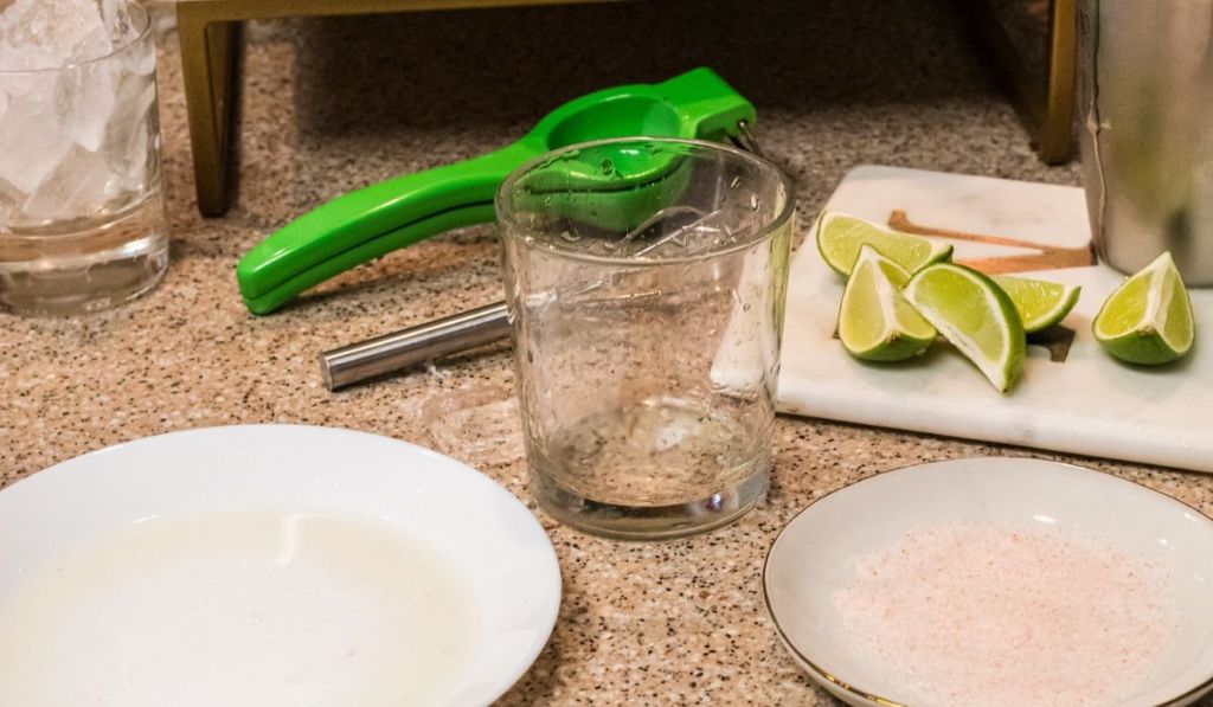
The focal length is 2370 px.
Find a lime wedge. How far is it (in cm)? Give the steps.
Pixel: (881, 239)
Endpoints: (815, 236), (951, 256)
Span in pixels = √((951 − 815)² + (256 − 236)²) = 137 px
Physical span ≈ 4.4 cm
Depth = focal length × physical span / span in pixels = 2370 × 4.4 / 137 = 76.1 cm
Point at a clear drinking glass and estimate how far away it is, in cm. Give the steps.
Pixel: (646, 332)
Endpoints: (646, 139), (649, 535)
Span in pixels = √((649 − 646)² + (535 − 139)²) = 396 px
Physical span ≈ 11.0 cm
Depth = focal length × physical span / span in pixels = 2370 × 11.0 / 396 = 65.8 cm
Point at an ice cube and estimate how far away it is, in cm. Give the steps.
Pixel: (74, 188)
Endpoints: (21, 214), (111, 169)
Span in pixels = √((111 − 21)² + (214 − 169)²) = 101 px
Physical span ≈ 3.2 cm
Depth = focal length × physical span / span in pixels = 2370 × 3.2 / 101 = 75.1 cm
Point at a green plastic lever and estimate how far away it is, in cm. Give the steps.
Pixel: (476, 185)
Endpoints: (237, 280), (727, 87)
Span in pixels = √((727 − 237)² + (280 − 87)²) = 527 px
Physical span ≈ 17.4 cm
Depth = focal length × physical span / span in pixels = 2370 × 17.4 / 527 = 78.3 cm
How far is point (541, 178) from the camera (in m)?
0.665
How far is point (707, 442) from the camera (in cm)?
65.9
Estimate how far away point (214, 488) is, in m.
0.652
